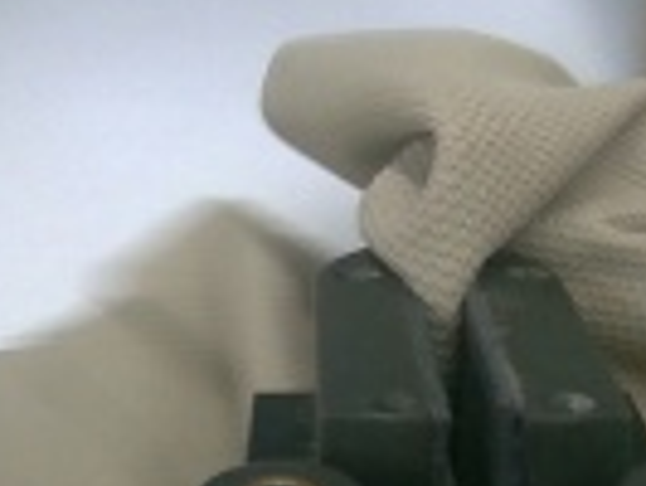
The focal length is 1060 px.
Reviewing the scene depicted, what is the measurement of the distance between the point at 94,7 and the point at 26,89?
26 mm

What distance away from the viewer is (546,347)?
0.09m

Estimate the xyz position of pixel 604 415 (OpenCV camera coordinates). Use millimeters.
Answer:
(22, 13, 80)

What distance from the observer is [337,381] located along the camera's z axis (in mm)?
88

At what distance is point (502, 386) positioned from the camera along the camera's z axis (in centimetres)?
8.7

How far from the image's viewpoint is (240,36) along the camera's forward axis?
0.23m

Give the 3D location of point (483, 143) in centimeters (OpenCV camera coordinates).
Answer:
(1.7, -1.0, 11.3)

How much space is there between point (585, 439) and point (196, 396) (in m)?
0.11

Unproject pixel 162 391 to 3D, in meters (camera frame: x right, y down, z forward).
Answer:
(-0.027, 0.026, 0.181)

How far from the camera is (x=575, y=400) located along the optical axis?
0.272 feet

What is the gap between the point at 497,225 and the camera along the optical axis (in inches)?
4.38

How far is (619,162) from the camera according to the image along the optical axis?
12.2 cm

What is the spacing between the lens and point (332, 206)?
0.20m

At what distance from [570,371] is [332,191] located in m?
0.12

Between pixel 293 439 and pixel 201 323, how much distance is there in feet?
0.29

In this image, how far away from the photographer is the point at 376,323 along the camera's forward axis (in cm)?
9.9
